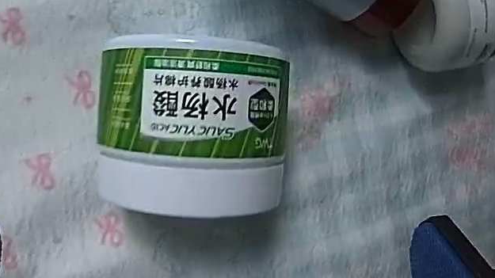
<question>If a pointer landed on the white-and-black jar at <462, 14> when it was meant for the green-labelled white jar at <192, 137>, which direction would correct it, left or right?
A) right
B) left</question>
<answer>B)</answer>
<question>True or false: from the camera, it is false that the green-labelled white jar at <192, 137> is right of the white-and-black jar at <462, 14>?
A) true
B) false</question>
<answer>A)</answer>
